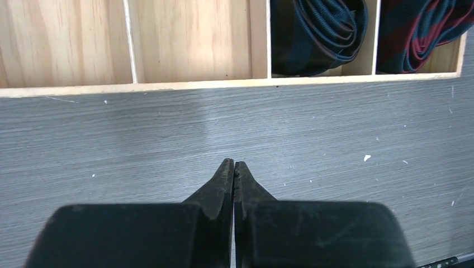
**Measure the sideways offset of the pale wooden divided tray near x=84, y=47 from the jaws. Roughly is fine. Spell it out.**
Left by thirteen centimetres.

**Please tell me the depth of the pale wooden divided tray near x=84, y=47 as seen from the camera. Roughly is fine. Spell it out.**
Twenty-one centimetres.

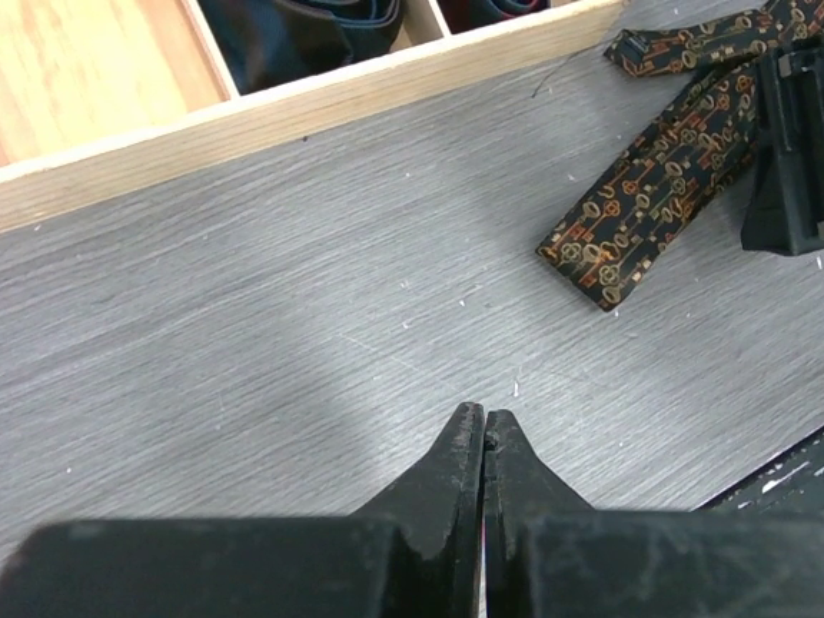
**Measure the sideways offset of the pale wooden divided tray near x=65, y=100 from the jaws. Roughly is fine. Spell it out.**
Left by twenty-one centimetres.

**Please tell me the depth of the pale wooden divided tray near x=65, y=100 as seen from the camera. Roughly is fine. Spell it out.**
Thirty centimetres.

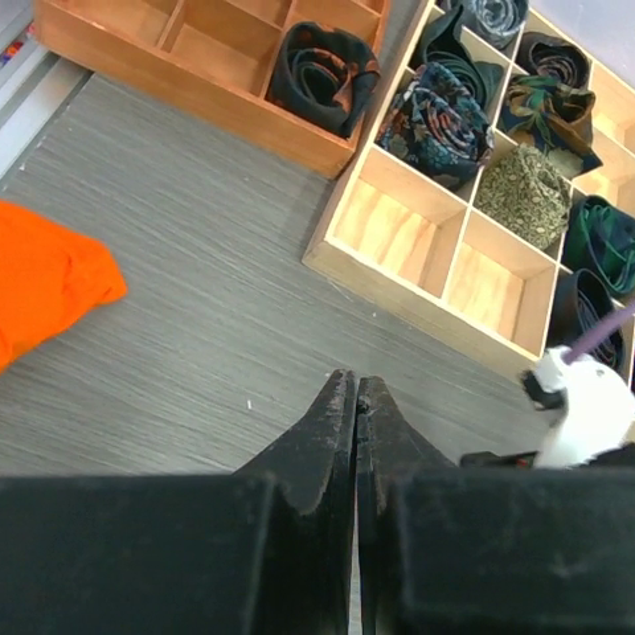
**Measure the sideways offset of the wooden divided tray near x=408, y=245 from the jaws. Roughly is fine. Spell it out.**
Right by four centimetres.

**Please tell me the depth of the wooden divided tray near x=408, y=245 as seen from the camera. Roughly is fine. Spell it out.**
Fifty-three centimetres.

